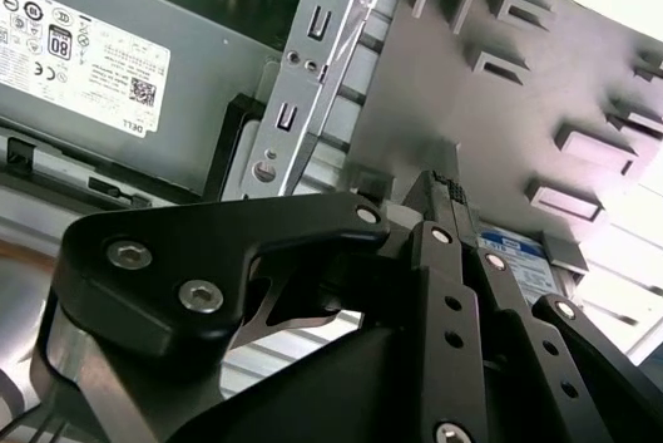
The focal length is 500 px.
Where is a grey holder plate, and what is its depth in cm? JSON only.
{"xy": [558, 101], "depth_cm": 35.0}
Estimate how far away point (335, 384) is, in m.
0.075
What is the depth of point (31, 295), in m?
0.424
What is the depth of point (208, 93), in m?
0.203
